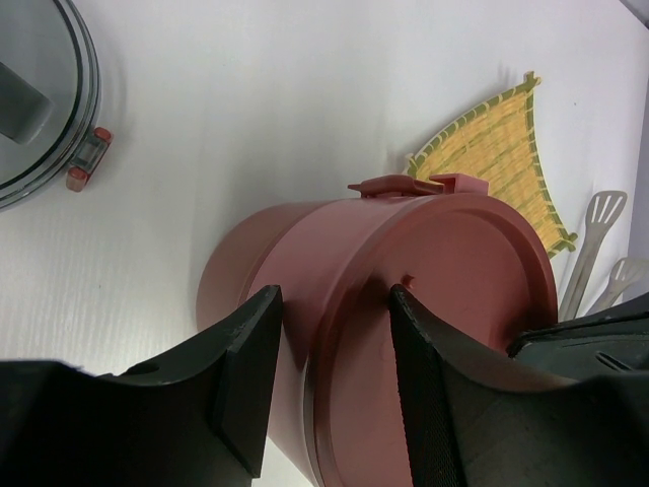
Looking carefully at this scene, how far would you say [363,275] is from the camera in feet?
0.430

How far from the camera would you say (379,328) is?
148mm

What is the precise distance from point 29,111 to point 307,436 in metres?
0.184

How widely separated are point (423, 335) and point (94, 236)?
0.693ft

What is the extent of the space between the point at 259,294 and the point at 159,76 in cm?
18.2

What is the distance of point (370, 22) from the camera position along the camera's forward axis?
1.072 feet

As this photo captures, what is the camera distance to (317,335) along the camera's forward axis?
126 mm

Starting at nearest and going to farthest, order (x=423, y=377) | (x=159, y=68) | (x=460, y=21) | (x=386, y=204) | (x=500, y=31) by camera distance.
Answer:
(x=423, y=377) < (x=386, y=204) < (x=159, y=68) < (x=460, y=21) < (x=500, y=31)

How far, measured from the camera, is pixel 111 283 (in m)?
0.237

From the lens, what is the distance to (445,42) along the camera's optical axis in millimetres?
377

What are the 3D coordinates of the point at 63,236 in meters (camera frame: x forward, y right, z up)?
(0.222, -0.151, 0.004)

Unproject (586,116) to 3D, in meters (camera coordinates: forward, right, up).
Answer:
(0.535, 0.351, 0.175)

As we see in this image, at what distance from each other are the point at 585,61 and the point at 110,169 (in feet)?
1.930

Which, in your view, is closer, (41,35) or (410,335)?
(410,335)

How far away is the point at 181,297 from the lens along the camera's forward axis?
0.854 ft

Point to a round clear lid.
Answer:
[46, 112]

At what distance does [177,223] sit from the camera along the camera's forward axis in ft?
0.839
